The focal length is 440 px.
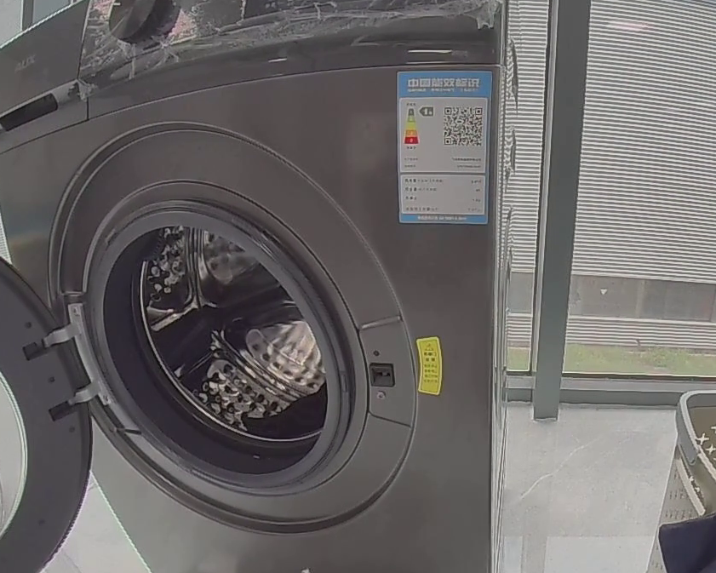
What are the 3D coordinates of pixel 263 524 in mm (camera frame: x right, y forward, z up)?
(-135, 526, -290)

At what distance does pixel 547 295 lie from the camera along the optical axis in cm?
93.5

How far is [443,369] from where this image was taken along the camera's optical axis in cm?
36.7

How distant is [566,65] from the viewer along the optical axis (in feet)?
2.594

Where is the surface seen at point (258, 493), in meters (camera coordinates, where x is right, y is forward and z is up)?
(-0.131, 0.512, -0.239)

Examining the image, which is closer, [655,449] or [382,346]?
[382,346]

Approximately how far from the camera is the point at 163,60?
1.199 ft

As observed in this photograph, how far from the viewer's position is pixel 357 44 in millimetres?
312

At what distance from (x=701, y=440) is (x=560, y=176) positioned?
601 mm

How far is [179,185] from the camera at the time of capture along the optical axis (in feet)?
1.356

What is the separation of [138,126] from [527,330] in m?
0.956

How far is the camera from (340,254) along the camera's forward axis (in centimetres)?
37.6

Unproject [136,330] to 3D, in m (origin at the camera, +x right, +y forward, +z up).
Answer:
(-0.282, 0.566, -0.047)

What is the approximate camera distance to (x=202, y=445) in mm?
554

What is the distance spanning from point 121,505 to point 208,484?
21.5cm

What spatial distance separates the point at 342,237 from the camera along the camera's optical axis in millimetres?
368

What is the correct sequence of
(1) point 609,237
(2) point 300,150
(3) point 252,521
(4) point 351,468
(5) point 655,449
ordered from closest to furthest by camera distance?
(2) point 300,150 < (4) point 351,468 < (3) point 252,521 < (5) point 655,449 < (1) point 609,237

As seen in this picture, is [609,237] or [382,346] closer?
[382,346]

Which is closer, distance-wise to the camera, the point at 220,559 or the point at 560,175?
the point at 220,559

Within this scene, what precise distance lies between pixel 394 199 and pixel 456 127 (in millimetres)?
70

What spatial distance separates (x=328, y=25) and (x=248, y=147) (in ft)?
0.372

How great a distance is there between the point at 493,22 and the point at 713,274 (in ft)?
3.460

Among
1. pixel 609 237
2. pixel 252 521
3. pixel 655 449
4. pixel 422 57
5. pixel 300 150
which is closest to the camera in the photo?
pixel 422 57
